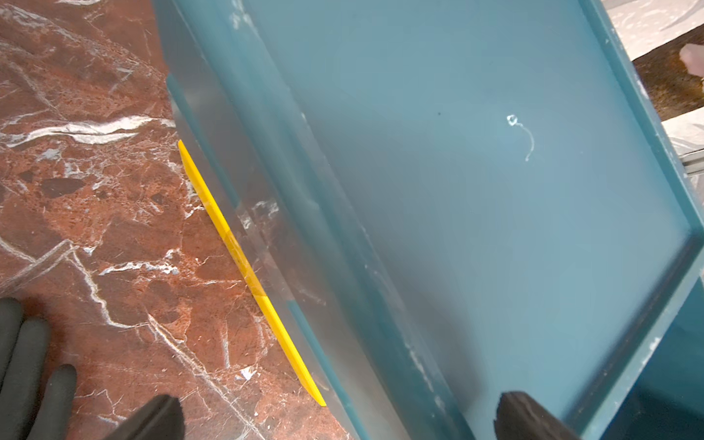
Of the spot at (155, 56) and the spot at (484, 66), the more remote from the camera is the spot at (155, 56).
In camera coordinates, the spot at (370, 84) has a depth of 11 cm.
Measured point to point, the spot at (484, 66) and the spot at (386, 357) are 11 cm apart.
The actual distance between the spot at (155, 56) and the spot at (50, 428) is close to 28 cm.
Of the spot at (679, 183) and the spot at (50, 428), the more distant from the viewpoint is the spot at (50, 428).
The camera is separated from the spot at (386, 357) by 9 cm.
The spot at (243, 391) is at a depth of 28 cm.
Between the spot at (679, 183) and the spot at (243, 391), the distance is 32 cm.
